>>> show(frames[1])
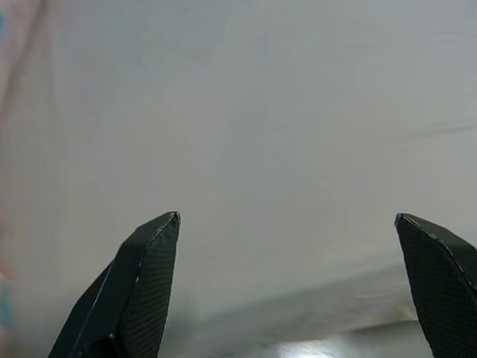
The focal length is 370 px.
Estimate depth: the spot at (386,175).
Around 405 mm.

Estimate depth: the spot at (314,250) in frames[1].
Estimated at 368 mm.

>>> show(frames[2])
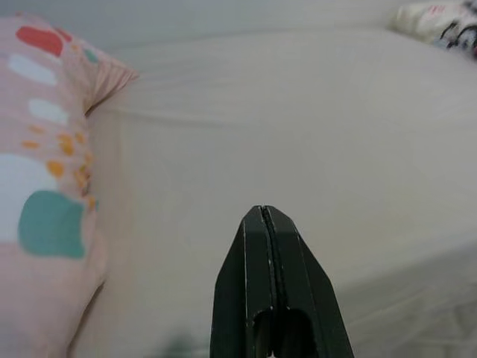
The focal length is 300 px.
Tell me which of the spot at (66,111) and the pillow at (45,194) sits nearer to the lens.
The pillow at (45,194).

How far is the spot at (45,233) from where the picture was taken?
About 197 mm.

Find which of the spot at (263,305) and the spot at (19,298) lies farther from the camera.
the spot at (19,298)

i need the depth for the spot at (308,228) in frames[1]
Around 377 mm.

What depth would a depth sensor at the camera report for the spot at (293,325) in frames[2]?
About 68 mm.

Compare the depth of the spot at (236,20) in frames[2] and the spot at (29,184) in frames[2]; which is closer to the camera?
The spot at (29,184) in frames[2], by the look of it.

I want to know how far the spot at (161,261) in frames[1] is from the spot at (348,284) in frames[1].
Best guess: 305 mm.

